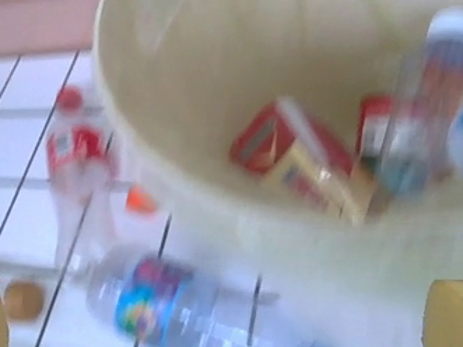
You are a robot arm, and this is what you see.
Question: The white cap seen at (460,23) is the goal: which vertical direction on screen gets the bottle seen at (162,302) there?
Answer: Up

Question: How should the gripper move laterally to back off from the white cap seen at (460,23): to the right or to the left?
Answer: Left

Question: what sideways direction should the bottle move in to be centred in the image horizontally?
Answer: Right

